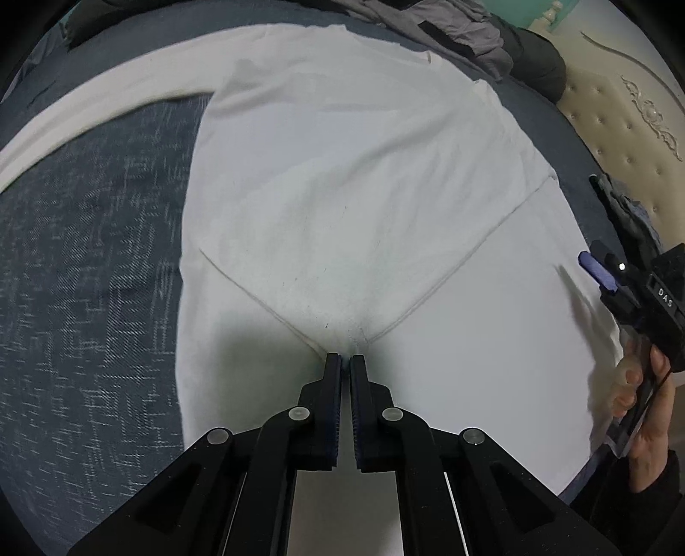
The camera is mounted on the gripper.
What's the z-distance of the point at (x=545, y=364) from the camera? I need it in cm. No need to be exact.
Somewhere near 17 cm.

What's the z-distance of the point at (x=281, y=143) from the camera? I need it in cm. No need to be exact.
Somewhere near 15 cm.

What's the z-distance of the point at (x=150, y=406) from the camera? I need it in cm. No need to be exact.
Somewhere near 9 cm.

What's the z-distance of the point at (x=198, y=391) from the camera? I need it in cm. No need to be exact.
Somewhere near 10 cm.

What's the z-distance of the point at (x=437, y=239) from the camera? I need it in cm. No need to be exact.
Somewhere near 17 cm.

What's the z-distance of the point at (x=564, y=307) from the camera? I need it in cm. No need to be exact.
Somewhere near 20 cm.

